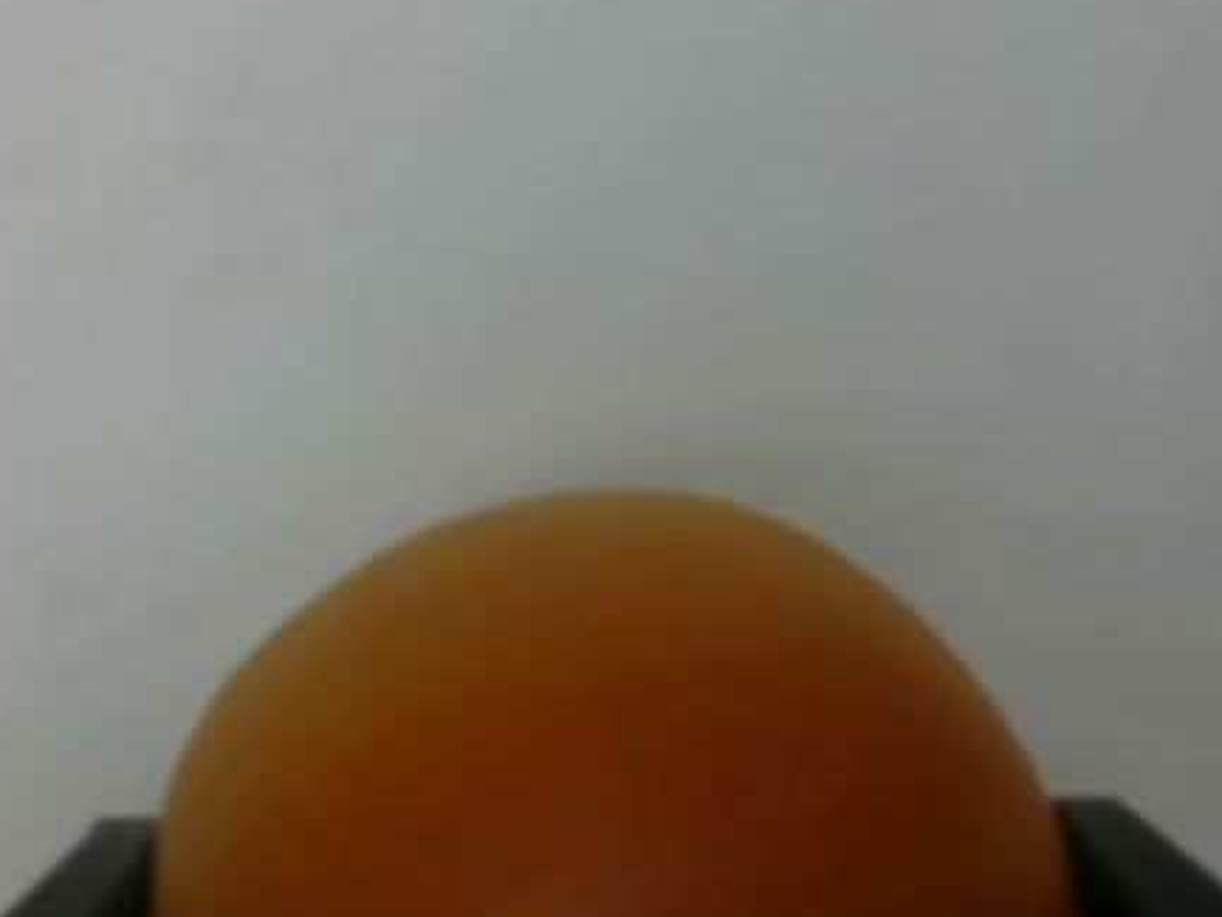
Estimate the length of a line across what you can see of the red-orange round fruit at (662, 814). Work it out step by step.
Actual size: about 5.5 cm
Endpoints: (167, 814), (1051, 814)
Size in the image = 1051 - 167 = 884 px
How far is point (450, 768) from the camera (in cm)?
9.1
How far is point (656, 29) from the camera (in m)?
0.13
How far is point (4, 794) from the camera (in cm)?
14.1
